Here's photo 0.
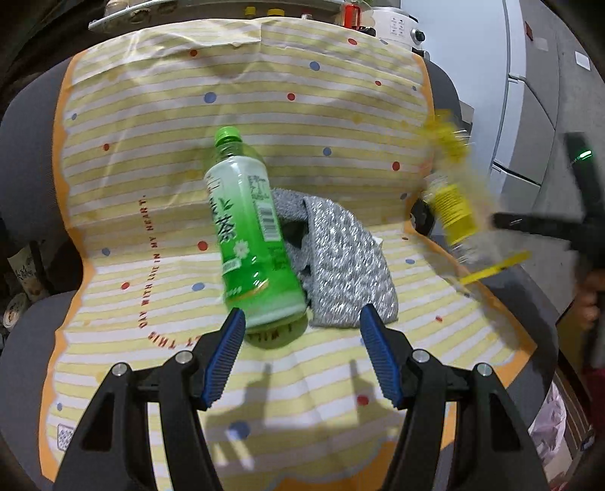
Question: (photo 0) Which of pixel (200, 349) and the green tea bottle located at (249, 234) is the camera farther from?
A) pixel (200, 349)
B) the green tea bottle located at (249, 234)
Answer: B

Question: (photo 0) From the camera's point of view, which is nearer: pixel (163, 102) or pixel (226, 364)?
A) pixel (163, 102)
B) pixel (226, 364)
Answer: B

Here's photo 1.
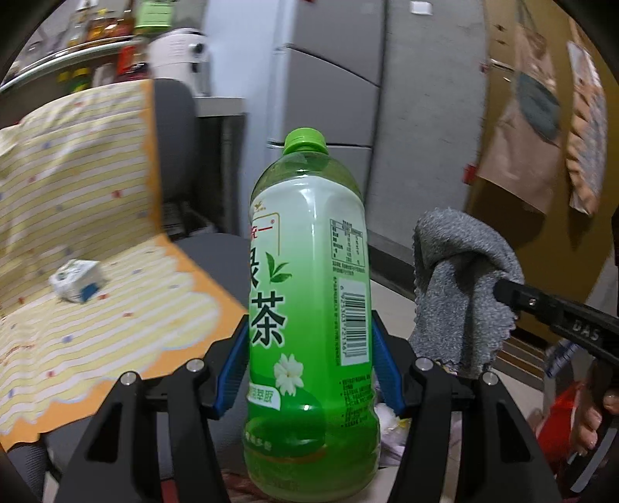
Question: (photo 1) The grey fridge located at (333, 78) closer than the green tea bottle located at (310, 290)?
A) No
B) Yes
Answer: A

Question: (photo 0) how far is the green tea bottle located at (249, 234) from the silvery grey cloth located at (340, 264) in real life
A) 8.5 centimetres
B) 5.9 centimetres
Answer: A

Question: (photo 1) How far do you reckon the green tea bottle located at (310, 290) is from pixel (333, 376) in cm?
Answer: 3.4 centimetres

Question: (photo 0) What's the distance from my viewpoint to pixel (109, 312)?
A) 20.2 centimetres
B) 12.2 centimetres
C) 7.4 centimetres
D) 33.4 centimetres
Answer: A

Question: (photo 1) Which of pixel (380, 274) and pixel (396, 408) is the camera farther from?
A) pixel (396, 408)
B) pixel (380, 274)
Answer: B

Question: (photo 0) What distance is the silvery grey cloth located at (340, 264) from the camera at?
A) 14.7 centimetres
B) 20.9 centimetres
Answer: B

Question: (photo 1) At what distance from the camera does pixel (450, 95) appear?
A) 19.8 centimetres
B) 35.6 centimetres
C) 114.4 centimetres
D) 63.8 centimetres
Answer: D

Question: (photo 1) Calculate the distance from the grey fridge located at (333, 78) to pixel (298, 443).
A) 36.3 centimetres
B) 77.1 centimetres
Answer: B

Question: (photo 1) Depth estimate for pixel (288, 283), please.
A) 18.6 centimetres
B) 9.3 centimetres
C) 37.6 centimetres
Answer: B

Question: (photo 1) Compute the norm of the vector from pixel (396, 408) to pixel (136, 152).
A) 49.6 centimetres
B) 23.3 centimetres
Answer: A

